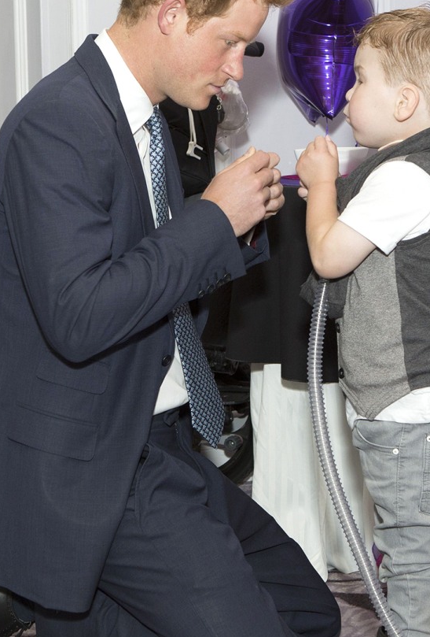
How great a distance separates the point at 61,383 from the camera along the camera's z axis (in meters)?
1.46

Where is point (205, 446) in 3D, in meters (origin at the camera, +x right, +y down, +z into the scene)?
(-0.03, 0.38, 3.01)

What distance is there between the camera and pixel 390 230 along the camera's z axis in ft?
4.81

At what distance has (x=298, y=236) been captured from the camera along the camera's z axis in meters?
2.06

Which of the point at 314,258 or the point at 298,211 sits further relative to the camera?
the point at 298,211

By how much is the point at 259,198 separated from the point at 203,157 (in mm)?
1072

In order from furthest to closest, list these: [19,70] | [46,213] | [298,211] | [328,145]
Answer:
1. [19,70]
2. [298,211]
3. [328,145]
4. [46,213]

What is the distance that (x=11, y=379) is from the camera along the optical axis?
4.91 ft

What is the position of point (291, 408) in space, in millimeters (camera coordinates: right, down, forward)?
(170, 200, 2248)

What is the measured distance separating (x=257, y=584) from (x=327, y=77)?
4.79 feet

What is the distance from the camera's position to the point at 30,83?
3281 mm

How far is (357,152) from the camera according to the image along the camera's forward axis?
7.35 ft

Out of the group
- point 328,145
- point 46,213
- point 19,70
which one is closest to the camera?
point 46,213

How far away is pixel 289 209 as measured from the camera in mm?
2067

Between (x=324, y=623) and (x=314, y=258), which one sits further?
(x=324, y=623)

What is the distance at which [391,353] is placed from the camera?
59.8 inches

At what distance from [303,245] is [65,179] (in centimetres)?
77

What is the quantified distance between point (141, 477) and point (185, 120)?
3.81 ft

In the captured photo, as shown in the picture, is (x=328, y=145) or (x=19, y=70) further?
(x=19, y=70)

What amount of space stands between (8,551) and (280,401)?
2.86 feet

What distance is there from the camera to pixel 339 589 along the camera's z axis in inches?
86.4

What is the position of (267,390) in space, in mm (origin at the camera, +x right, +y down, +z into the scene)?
(118, 162, 2256)

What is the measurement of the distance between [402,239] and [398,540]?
47 cm
